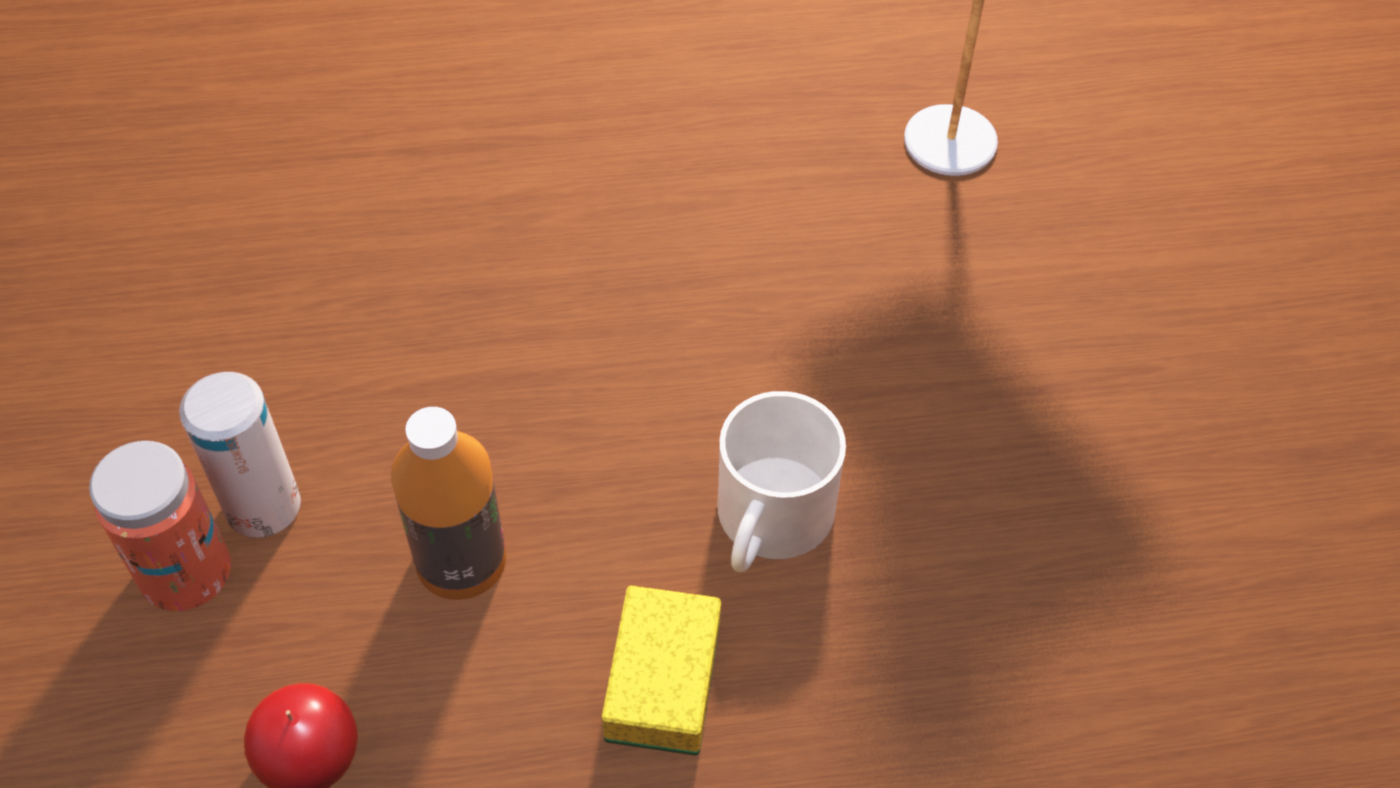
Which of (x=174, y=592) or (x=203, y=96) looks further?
(x=203, y=96)

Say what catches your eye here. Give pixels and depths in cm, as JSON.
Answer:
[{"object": "sponge", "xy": [662, 671], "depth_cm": 103.7}, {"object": "mug", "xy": [779, 461], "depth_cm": 116.8}]

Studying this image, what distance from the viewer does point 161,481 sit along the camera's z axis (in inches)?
39.76

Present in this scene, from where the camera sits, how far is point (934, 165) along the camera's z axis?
1.330 metres

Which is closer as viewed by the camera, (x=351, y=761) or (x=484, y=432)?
(x=351, y=761)

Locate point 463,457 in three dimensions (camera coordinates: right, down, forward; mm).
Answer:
(-148, 40, 1006)

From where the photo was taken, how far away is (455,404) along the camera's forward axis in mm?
1198

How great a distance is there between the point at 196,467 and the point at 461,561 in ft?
0.777

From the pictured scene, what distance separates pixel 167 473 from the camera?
1.013 m

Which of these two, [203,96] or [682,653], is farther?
[203,96]

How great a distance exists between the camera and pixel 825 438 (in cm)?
111.8

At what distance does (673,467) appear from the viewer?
1.169 meters

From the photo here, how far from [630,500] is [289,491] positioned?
0.237 meters

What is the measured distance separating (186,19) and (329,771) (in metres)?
0.748

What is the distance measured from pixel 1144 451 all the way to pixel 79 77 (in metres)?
0.938

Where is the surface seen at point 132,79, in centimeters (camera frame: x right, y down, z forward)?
(-48.8, -27.0, 138.6)

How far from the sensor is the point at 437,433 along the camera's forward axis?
0.984m

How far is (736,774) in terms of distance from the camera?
3.404 feet
